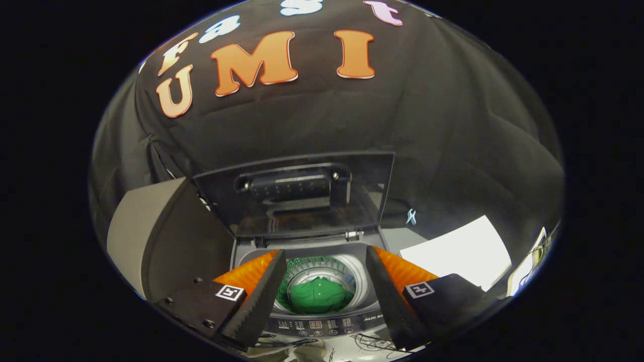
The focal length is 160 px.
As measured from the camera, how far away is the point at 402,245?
46.37 inches

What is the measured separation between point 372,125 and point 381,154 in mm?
564

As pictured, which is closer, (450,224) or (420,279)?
(420,279)

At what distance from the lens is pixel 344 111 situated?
682mm

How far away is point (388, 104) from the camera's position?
0.662 m

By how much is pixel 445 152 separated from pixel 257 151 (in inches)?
43.13

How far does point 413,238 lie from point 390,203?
0.511 metres

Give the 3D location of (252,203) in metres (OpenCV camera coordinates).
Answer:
(-0.147, 0.043, 0.299)

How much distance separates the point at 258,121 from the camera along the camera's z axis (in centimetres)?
66.3

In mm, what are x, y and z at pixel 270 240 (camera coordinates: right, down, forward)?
(-151, 174, 397)

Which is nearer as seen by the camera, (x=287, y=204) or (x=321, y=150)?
(x=287, y=204)

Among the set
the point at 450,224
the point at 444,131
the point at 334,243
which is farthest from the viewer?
the point at 450,224

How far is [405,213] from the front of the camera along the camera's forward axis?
1.205 m

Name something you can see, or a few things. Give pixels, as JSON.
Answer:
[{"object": "small top-loading washing machine", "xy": [322, 324]}, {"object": "white sheet", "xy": [463, 257]}, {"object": "grey box", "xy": [136, 236]}]

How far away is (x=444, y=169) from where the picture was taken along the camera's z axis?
2.803 ft

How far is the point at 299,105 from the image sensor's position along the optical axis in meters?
0.642

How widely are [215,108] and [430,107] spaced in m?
1.111

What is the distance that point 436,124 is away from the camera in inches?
27.46
